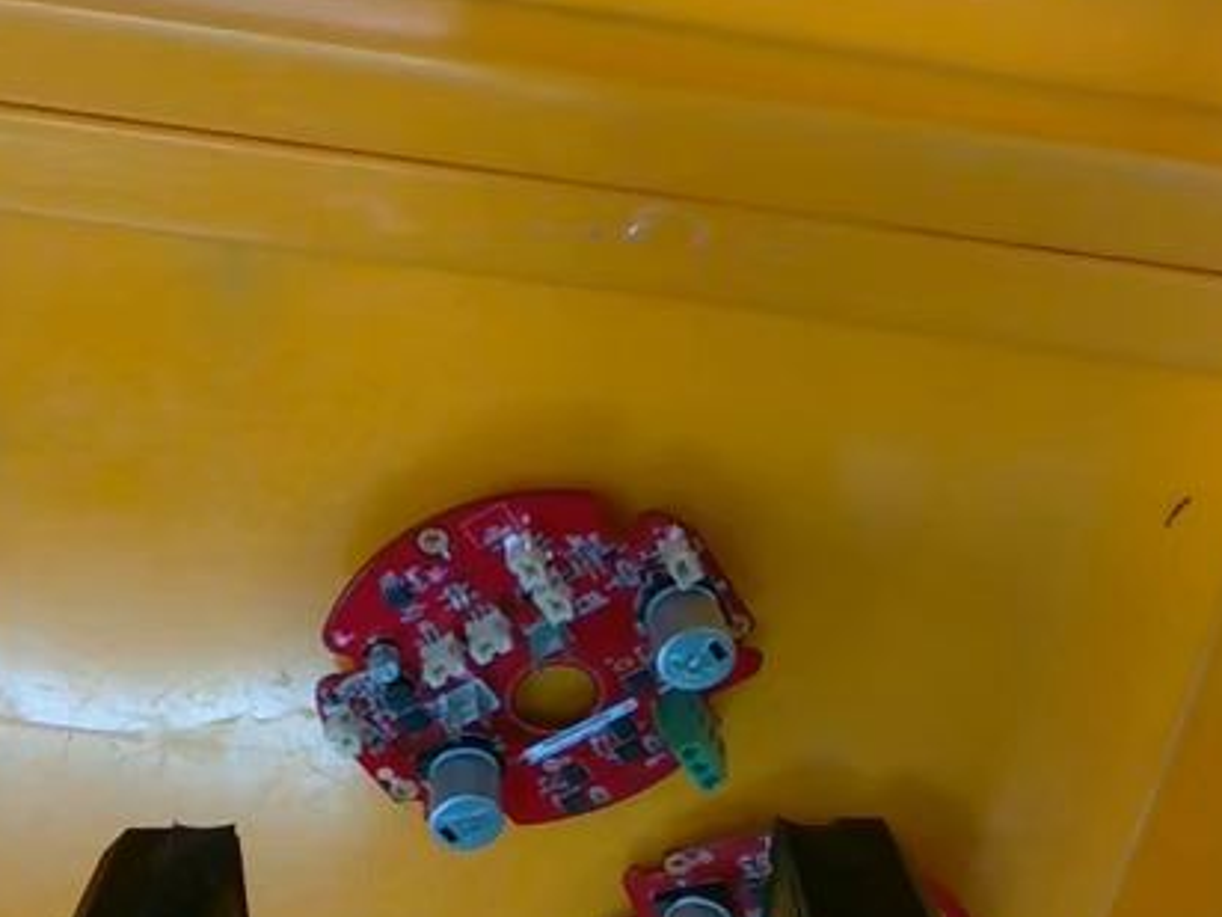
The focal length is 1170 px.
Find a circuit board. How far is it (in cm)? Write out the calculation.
Pixel: (440, 630)
Opposite edges: (320, 717), (737, 598)
Apparent span = √((737 - 320)² + (717 - 598)²) = 434 px
Real span ≈ 9.2 cm
Depth = focal length × real span / apparent span = 1170 × 9.2 / 434 = 24.8 cm
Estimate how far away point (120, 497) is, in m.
0.248
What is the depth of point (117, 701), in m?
0.263
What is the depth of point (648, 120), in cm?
16.0
